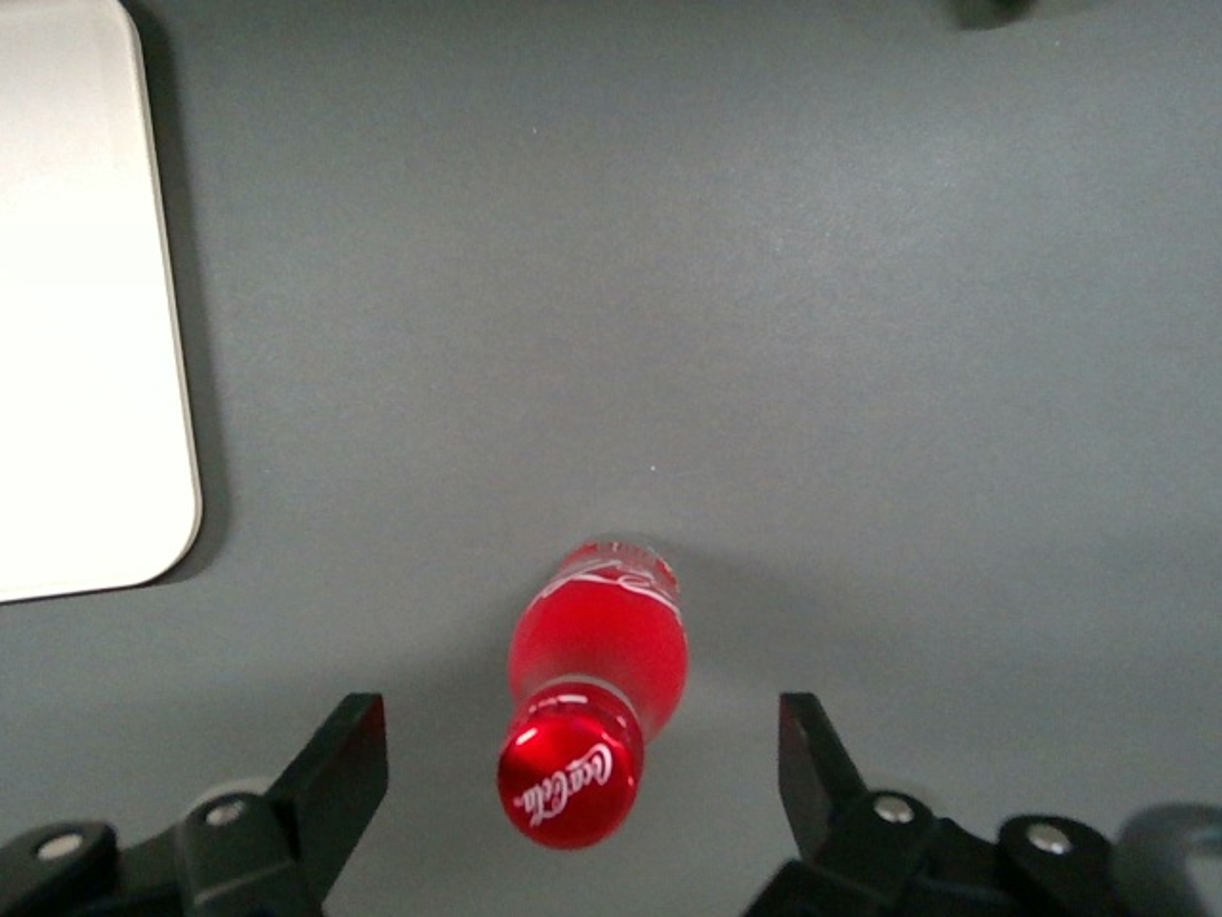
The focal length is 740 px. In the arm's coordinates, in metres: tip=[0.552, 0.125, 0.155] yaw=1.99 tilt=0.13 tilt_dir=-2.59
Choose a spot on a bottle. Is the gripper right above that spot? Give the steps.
Bottle: at (600, 644)
Where the gripper would land: (573, 712)
Offset right in the image: about 0.005 m
Offset up in the image: about 0.011 m
Image right, in the arm's axes = (cos(yaw), sin(yaw)) = (cos(1.99), sin(1.99)) = (-0.407, 0.913)
Image up, in the arm's axes = (-sin(yaw), cos(yaw)) = (-0.913, -0.407)
Move = offset right * image right + offset up * image up = 0.005 * (-0.407, 0.913) + 0.011 * (-0.913, -0.407) = (-0.012, 0.000) m
New position = tip + move = (0.552, 0.125) + (-0.012, 0.000) = (0.540, 0.125) m
Length of the move = sqrt((-0.012)^2 + 0.000^2) = 0.012 m
Lined up (within 0.02 m)? 0.012 < 0.02, so yes
